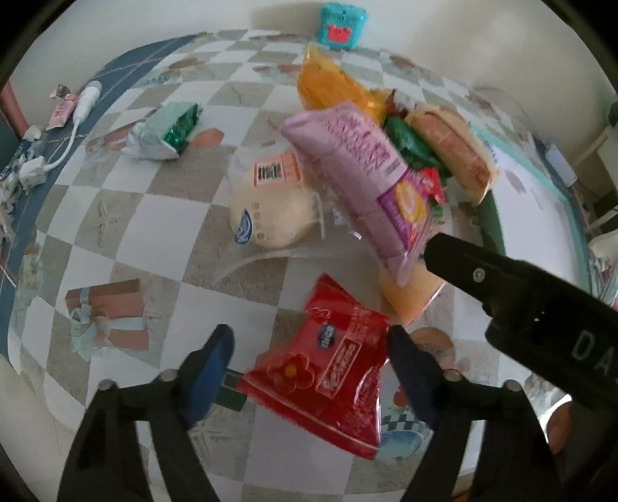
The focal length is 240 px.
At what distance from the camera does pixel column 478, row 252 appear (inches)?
2.9 inches.

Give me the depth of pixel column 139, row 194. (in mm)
158 millimeters.

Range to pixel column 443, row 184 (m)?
0.181 meters.

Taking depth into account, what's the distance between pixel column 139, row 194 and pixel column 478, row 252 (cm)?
23.1 centimeters.

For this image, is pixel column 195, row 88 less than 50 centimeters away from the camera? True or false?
True.

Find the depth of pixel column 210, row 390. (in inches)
3.1 inches.

